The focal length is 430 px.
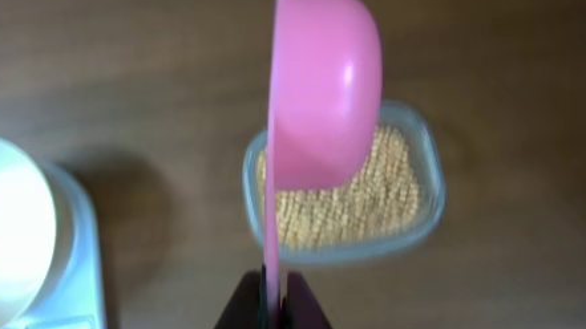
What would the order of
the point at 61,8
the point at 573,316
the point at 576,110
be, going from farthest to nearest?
the point at 61,8
the point at 576,110
the point at 573,316

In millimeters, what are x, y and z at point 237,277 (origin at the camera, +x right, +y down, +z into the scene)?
(-54, 109, 420)

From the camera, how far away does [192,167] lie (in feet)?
1.44

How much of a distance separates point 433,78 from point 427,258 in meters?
0.18

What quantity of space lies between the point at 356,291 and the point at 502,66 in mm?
270

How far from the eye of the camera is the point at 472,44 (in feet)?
1.47

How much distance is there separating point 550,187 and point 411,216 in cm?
15.0

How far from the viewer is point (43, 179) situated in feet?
1.11

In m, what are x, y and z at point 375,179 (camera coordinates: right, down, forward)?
(0.074, 0.013, 0.393)

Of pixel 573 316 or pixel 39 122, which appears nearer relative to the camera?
pixel 573 316

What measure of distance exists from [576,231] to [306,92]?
1.364 ft

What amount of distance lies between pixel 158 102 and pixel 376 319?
1.004 feet

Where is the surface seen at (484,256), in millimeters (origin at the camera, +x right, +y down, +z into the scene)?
(177, 85, 414)

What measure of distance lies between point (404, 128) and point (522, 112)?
14.8 cm

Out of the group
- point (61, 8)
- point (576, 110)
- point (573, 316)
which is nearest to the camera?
point (573, 316)

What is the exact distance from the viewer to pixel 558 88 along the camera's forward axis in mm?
436

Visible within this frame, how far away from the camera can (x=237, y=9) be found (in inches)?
18.35

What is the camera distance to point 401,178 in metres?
0.40

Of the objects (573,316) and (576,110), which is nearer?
(573,316)

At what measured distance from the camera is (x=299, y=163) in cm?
10.7

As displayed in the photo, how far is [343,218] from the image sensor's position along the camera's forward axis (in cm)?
37.1

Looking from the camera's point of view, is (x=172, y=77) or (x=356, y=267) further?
(x=172, y=77)

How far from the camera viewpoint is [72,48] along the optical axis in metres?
0.47
